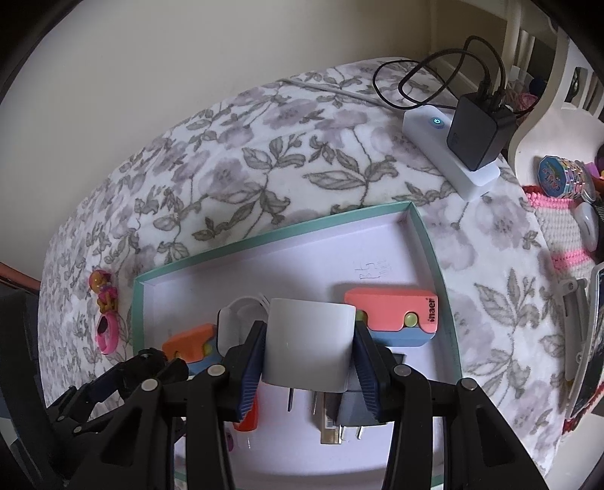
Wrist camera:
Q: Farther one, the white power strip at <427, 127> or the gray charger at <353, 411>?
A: white power strip
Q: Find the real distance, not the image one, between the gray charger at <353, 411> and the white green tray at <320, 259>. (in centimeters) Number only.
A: 12.4
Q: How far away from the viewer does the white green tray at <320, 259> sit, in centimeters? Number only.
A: 19.9
